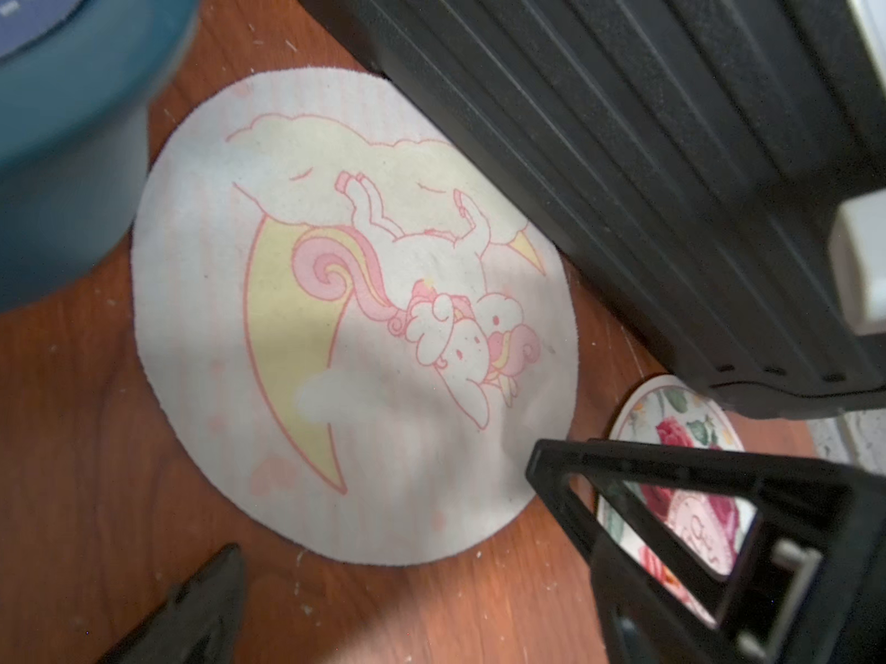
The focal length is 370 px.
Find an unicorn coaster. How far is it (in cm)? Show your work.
Location: (358, 321)
Opposite edges: (163, 147), (525, 505)
Apparent span = √((525 - 163)² + (505 - 147)²) = 509 px
True span ≈ 17.1 cm
Distance from the camera = focal length · true span / apparent span = 370 · 17.1 / 509 = 12.4 cm
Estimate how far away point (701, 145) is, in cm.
12.1
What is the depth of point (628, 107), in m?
0.121
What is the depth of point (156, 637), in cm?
6.3
